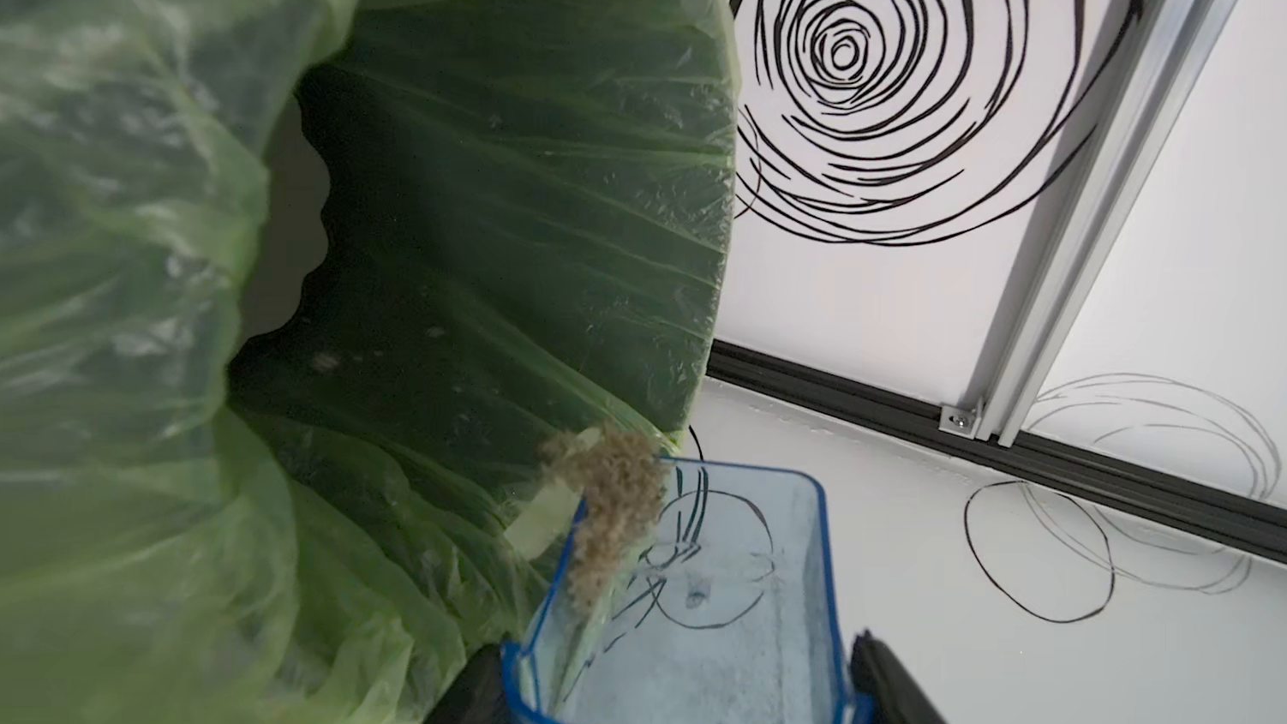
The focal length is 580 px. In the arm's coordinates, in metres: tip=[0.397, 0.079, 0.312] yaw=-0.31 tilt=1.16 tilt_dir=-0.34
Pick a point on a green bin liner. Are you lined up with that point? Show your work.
Green bin liner: at (98, 275)
Spot straight below the gripper: (557, 611)
Gap right in the picture ~ -0.029 m
Gap up in the picture ~ 0.066 m
Picture right, in the arm's axes = (cos(yaw), sin(yaw)) = (cos(-0.31), sin(-0.31)) = (0.952, -0.305)
Picture up, in the arm's axes = (-sin(yaw), cos(yaw)) = (0.305, 0.952)
Move = gap right * picture right + gap up * picture up = -0.029 * (0.952, -0.305) + 0.066 * (0.305, 0.952) = (-0.007, 0.072) m
Target = tip + move = (0.397, 0.079) + (-0.007, 0.072) = (0.390, 0.151) m
Length of the move = sqrt((-0.007)**2 + 0.072**2) = 0.072 m
Lined up (within 0.02 m)? 0.072 >= 0.02, so no
